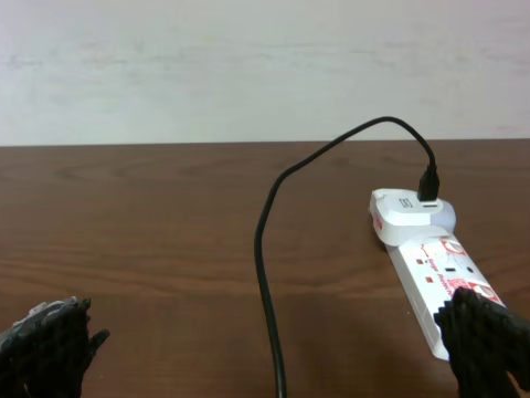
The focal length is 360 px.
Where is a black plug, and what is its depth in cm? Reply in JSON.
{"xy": [428, 188], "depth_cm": 33.4}
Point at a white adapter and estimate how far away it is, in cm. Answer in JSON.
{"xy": [413, 222], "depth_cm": 32.8}
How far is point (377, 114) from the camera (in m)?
0.593
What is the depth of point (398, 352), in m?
0.268
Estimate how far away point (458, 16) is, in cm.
51.1
